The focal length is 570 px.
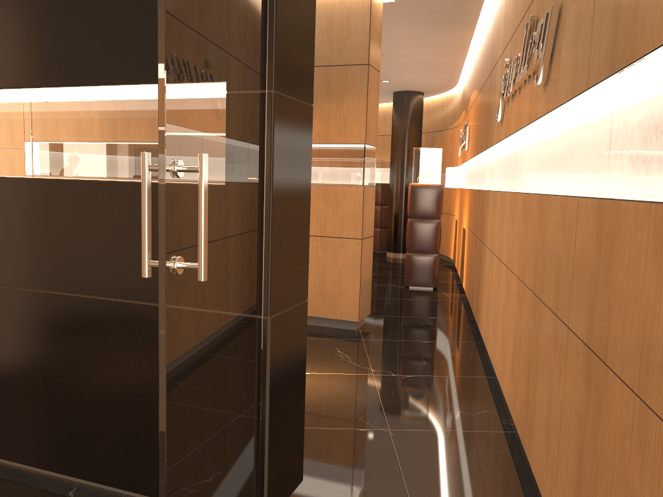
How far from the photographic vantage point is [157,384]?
2.49 meters

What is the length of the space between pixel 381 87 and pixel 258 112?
365 inches

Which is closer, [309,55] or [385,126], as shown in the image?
[309,55]

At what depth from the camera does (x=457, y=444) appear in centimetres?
330

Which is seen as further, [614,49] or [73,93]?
[73,93]

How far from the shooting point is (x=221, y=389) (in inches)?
72.0

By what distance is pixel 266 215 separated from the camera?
7.32ft

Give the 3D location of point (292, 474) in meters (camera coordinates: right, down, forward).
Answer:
(-0.18, 1.03, 2.62)

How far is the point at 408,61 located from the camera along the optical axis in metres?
8.60

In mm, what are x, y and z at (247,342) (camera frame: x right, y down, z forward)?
(-305, 342, 2087)

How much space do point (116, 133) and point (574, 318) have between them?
2.00 meters

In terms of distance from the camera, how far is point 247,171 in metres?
1.99

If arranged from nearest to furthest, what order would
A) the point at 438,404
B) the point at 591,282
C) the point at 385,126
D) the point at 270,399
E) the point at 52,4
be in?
the point at 591,282
the point at 270,399
the point at 52,4
the point at 438,404
the point at 385,126

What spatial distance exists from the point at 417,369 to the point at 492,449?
1407 mm

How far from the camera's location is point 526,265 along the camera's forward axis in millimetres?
3225

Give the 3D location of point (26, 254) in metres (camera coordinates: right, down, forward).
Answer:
(-1.42, 0.03, 2.67)

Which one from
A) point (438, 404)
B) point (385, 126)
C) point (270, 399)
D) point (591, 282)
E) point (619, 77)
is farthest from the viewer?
point (385, 126)

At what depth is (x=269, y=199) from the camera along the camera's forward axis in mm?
2219

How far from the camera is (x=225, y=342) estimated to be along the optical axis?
185 centimetres

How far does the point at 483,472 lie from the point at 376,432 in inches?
27.1

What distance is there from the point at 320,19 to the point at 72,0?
11.4 ft

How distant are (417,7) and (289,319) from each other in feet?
15.2

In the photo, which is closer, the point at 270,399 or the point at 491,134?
the point at 270,399
